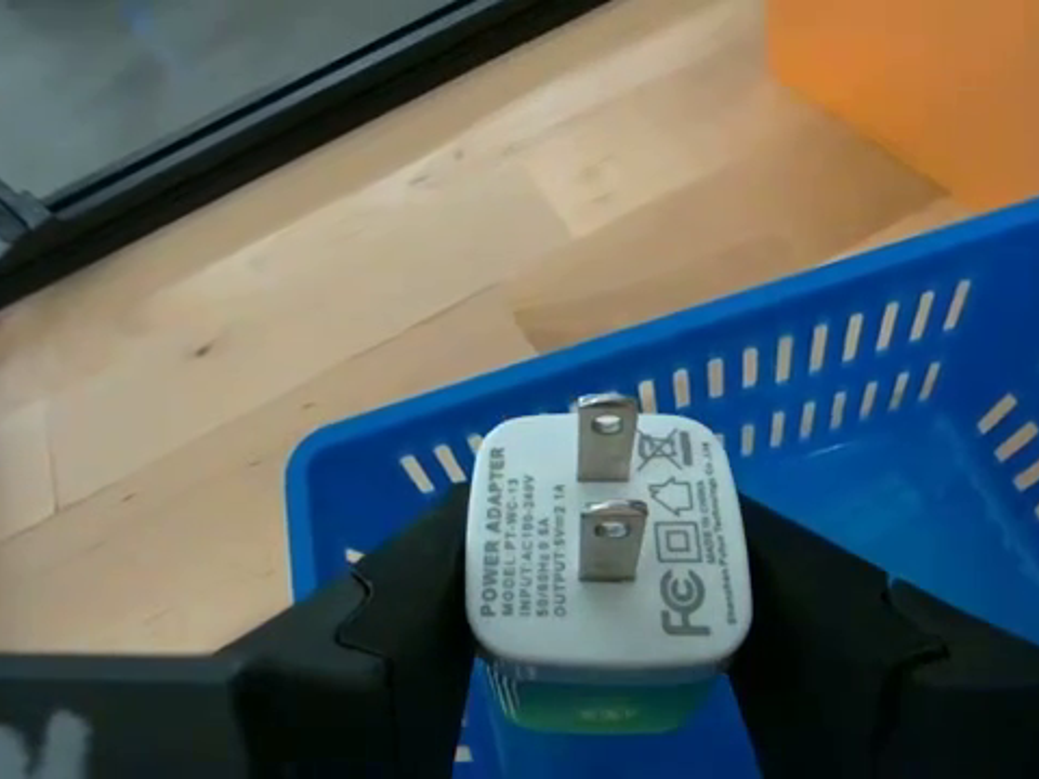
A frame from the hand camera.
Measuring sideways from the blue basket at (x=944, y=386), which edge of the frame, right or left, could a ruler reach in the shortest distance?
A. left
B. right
B.
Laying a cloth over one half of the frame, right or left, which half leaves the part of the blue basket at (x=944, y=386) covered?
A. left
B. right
B.
